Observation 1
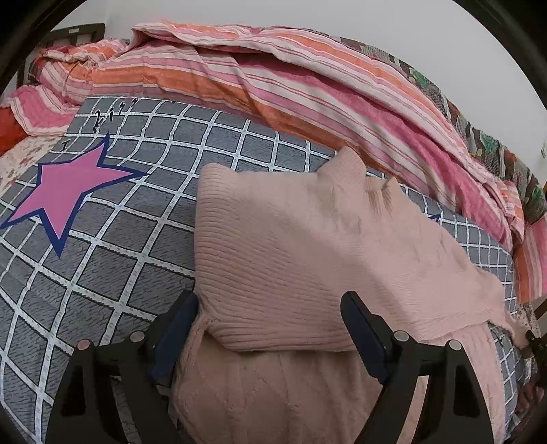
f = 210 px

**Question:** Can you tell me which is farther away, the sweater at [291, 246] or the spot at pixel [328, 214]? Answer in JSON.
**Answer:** {"result": "spot at pixel [328, 214]"}

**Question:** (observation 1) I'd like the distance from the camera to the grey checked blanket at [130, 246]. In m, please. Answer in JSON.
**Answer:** {"result_m": 0.122}

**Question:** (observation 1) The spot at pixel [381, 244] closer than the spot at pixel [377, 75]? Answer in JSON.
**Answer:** {"result": true}

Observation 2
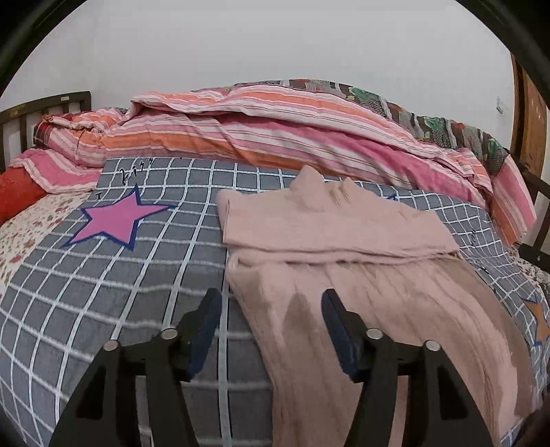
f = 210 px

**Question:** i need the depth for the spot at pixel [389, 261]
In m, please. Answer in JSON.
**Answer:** {"result_m": 0.220}

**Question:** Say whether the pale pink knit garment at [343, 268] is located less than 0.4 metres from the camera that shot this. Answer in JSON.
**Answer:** {"result": true}

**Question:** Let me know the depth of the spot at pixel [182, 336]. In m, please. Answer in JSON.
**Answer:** {"result_m": 0.068}

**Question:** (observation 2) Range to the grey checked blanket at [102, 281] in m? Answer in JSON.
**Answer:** {"result_m": 0.150}

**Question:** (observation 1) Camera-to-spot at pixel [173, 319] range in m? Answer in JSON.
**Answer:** {"result_m": 0.079}

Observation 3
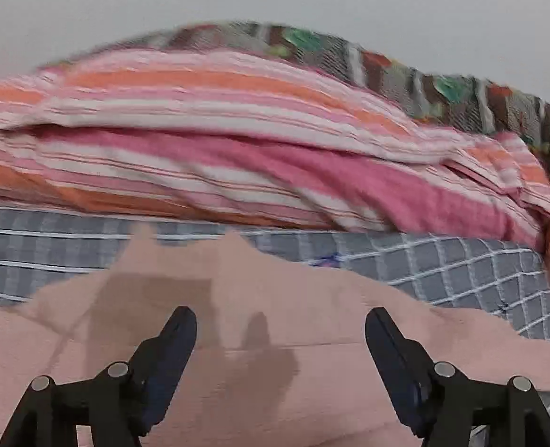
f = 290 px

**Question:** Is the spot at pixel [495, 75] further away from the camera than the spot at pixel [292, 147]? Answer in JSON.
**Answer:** {"result": true}

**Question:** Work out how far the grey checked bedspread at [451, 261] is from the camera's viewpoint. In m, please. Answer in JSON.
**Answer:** {"result_m": 0.312}

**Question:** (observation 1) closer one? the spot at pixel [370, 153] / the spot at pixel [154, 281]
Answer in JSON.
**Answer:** {"result": "spot at pixel [154, 281]"}

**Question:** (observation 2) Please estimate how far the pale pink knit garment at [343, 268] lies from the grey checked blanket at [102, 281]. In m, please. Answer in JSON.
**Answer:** {"result_m": 0.236}

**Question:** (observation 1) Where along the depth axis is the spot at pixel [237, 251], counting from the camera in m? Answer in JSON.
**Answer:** {"result_m": 0.122}

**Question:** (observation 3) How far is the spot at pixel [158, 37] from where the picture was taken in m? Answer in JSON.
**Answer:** {"result_m": 0.351}

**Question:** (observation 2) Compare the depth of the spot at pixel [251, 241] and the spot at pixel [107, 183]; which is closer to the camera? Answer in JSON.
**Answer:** {"result": "spot at pixel [251, 241]"}

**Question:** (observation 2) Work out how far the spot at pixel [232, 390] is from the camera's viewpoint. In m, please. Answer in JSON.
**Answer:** {"result_m": 0.102}

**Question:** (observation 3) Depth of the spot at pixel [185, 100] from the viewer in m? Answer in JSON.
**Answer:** {"result_m": 0.279}

